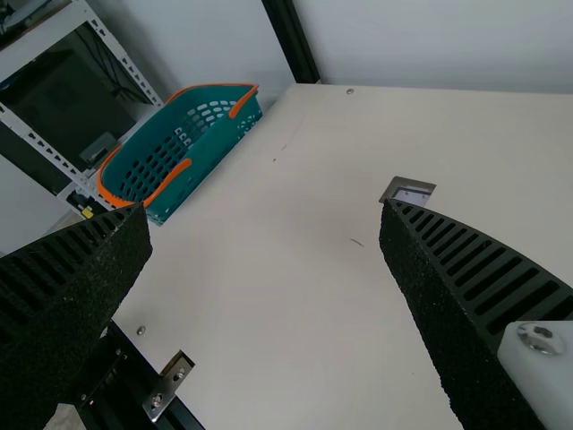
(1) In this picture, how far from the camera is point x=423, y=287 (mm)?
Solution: approx. 84 mm
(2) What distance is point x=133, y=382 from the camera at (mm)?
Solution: approx. 476 mm
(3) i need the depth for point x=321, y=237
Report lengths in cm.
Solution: approx. 49.1 cm
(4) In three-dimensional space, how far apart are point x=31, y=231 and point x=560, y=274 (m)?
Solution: approx. 2.724 m
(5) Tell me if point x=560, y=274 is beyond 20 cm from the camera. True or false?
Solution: true
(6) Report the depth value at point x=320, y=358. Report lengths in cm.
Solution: approx. 38.8 cm
